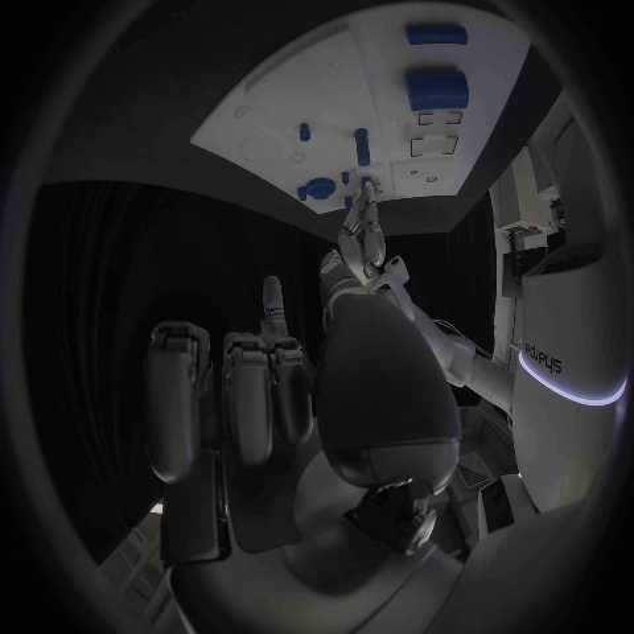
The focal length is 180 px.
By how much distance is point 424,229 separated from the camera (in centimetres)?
60.4

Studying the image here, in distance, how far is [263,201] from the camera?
0.396 meters

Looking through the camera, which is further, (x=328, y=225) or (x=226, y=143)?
(x=328, y=225)

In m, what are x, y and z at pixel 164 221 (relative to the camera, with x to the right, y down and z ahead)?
(-0.655, -0.340, 0.579)

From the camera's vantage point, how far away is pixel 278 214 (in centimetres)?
48.3

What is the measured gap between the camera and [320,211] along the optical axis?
47.8cm

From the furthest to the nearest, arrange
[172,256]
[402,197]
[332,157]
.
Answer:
[172,256], [402,197], [332,157]

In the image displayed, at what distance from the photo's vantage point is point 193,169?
0.226 metres

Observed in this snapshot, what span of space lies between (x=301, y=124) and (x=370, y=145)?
0.375 feet

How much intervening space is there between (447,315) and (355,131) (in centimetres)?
143.8

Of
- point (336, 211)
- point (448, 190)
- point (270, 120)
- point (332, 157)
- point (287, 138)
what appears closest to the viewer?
point (270, 120)

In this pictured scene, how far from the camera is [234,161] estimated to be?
9.11 inches

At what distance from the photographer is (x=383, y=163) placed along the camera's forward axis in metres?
0.253

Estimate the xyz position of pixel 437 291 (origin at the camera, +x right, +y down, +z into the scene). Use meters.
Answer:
(0.988, -0.163, 1.191)

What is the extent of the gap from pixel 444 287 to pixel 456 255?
0.228 metres

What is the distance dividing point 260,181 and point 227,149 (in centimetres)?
11.5

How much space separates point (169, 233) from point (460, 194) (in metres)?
1.044

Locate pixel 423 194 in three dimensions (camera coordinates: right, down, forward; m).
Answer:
(0.268, -0.237, 0.342)

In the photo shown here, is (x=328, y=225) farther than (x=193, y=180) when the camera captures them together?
Yes

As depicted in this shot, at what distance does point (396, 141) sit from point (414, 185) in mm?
139

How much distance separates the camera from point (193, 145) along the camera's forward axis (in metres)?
0.177

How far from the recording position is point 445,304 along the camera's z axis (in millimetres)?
1174

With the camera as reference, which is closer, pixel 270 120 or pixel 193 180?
pixel 270 120
